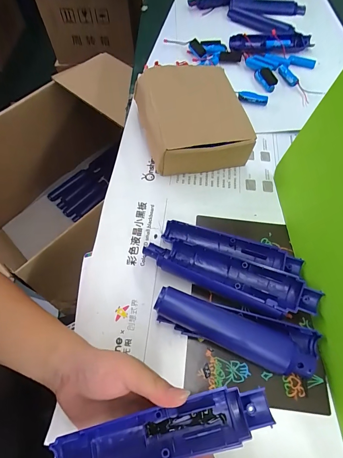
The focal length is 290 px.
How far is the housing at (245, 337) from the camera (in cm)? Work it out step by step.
Endpoints: (158, 297), (316, 369)
True size ~ 18.1 cm
Apparent size = sqrt((316 - 158)**2 + (369 - 297)**2) = 174 px
Distance = focal length * true size / apparent size = 290 * 18.1 / 174 = 30.2 cm
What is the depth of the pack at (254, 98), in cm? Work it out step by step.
Endpoints: (237, 95), (267, 100)
True size ~ 5.4 cm
Apparent size = sqrt((267 - 237)**2 + (100 - 95)**2) = 30 px
Distance = focal length * true size / apparent size = 290 * 5.4 / 30 = 52.2 cm
